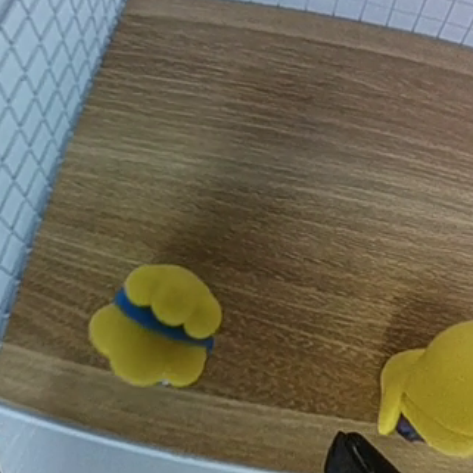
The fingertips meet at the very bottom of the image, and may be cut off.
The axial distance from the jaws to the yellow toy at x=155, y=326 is three centimetres.
